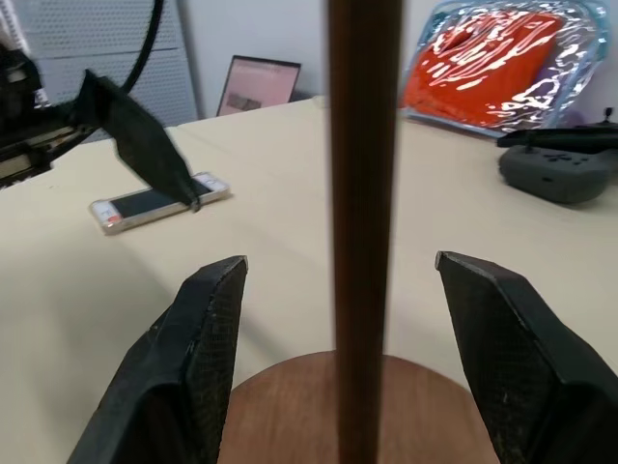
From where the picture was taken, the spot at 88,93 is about 0.152 m away.
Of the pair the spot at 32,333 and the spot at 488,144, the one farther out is the spot at 488,144.
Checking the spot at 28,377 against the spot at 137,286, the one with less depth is the spot at 28,377.
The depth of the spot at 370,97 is 0.057 m.
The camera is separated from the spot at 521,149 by 0.386 m.
